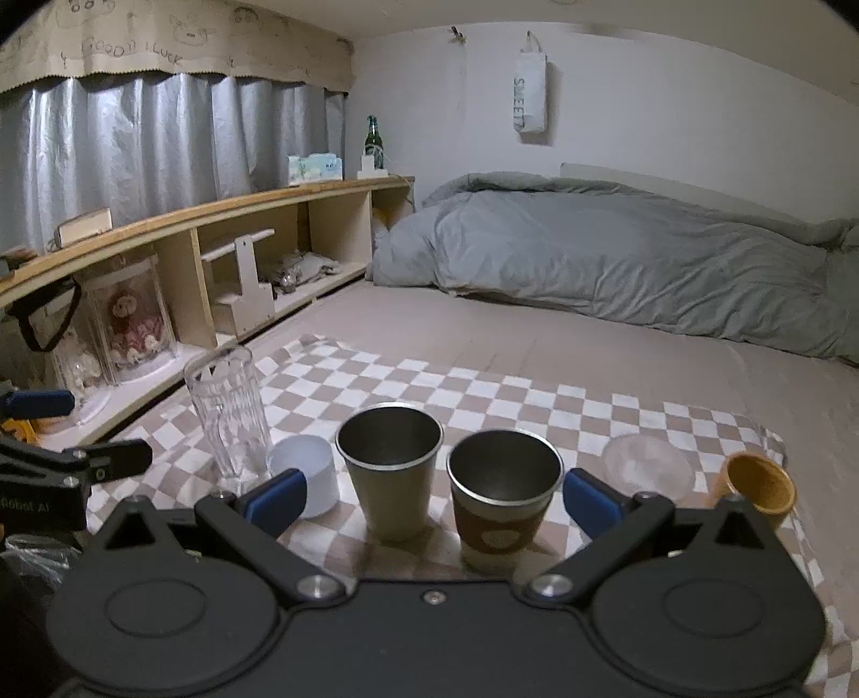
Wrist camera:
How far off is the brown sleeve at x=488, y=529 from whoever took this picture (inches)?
approx. 10.4 in

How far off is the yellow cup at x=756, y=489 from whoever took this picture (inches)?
approx. 9.2 in

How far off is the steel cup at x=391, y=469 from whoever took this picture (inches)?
approx. 10.9 in

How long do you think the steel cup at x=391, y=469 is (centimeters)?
approx. 11.8 cm

